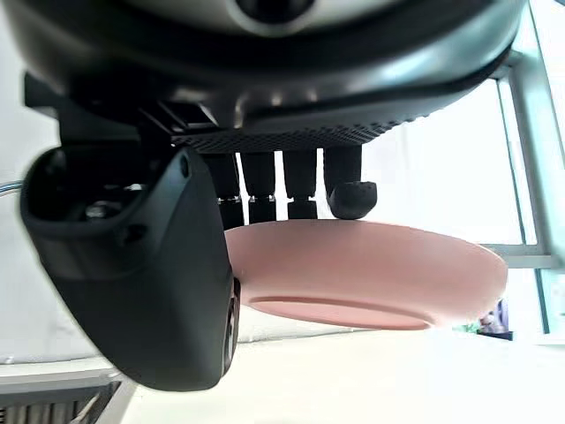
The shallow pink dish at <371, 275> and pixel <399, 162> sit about 30 inches from each other.
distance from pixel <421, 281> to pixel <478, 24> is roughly 3 inches
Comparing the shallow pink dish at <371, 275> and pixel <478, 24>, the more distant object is the shallow pink dish at <371, 275>.
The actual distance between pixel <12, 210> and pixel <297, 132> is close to 26 inches.
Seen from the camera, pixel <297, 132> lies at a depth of 3 inches.
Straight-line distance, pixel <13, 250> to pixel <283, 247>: 25 inches.
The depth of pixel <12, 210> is 19 inches.
